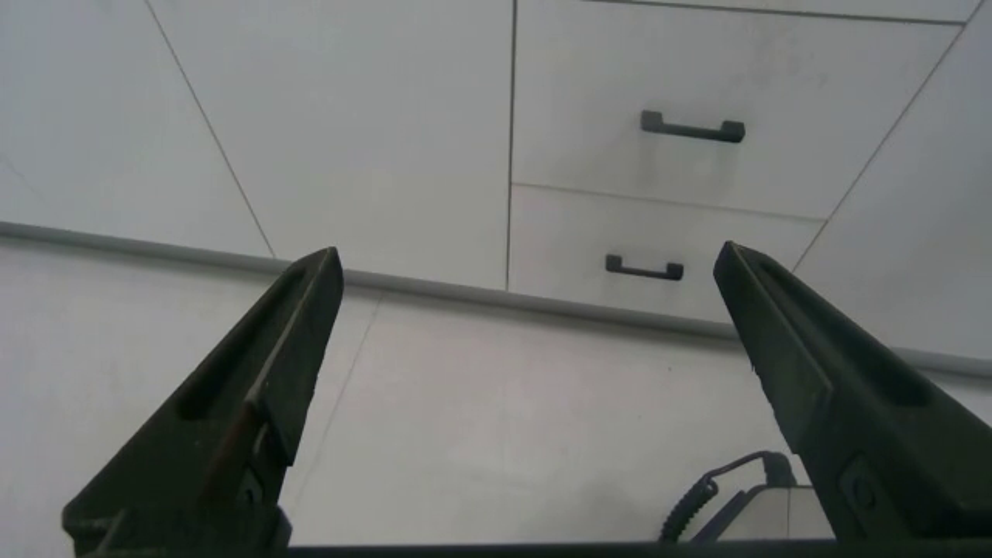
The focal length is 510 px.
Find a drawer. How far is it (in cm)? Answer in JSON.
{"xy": [814, 78], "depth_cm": 47.1}
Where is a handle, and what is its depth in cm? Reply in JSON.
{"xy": [732, 130], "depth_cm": 51.3}
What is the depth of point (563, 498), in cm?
71.2
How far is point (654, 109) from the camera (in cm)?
52.2
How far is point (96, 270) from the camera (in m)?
0.948
